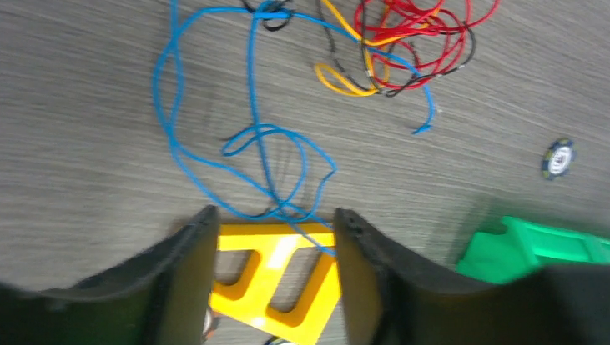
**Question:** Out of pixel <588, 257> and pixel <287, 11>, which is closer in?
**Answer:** pixel <287, 11>

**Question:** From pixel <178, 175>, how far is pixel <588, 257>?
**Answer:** approximately 0.353 m

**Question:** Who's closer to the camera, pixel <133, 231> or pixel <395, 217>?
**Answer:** pixel <133, 231>

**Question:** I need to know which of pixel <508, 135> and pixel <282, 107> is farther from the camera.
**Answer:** pixel <508, 135>

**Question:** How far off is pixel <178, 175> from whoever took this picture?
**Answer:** approximately 0.198 m

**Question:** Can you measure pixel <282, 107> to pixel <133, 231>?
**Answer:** approximately 0.110 m

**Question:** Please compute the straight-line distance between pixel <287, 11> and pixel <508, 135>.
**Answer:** approximately 0.216 m

